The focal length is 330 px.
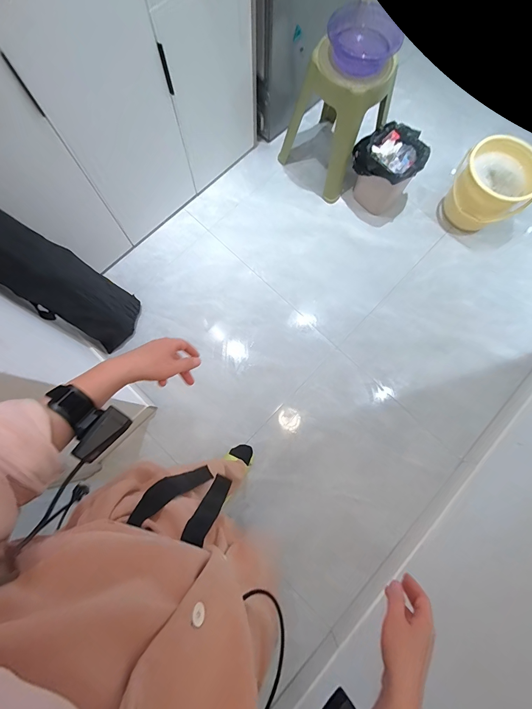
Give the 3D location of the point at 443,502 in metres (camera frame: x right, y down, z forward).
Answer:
(0.687, 0.571, 1.272)

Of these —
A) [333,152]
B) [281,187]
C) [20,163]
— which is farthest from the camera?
[281,187]

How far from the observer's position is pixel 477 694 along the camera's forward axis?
707 mm

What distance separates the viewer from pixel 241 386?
144.8 centimetres

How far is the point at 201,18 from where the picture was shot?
3.724 ft

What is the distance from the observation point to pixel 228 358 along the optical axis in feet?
4.779

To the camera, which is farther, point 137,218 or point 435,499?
point 137,218

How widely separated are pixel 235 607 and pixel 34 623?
0.158 metres

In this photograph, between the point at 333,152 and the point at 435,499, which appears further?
the point at 333,152

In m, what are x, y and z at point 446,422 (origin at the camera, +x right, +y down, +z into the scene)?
(0.750, 0.281, 1.366)

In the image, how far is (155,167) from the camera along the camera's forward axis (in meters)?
1.468

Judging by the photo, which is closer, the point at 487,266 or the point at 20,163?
the point at 20,163

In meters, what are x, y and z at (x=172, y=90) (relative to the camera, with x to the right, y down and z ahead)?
(-0.344, -0.966, 1.208)

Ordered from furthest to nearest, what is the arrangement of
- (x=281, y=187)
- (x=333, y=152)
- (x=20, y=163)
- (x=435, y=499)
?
(x=281, y=187) > (x=333, y=152) > (x=435, y=499) > (x=20, y=163)

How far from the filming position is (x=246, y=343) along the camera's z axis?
4.897 feet

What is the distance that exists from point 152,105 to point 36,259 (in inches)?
29.46

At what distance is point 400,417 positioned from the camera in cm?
141.3

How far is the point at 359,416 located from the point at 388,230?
93.4 cm

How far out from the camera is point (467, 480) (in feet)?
4.092

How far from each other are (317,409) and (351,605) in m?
0.734

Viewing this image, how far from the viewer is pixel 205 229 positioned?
161.5 centimetres

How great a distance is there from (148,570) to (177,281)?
140.4cm

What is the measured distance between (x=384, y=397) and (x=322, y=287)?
0.584 metres
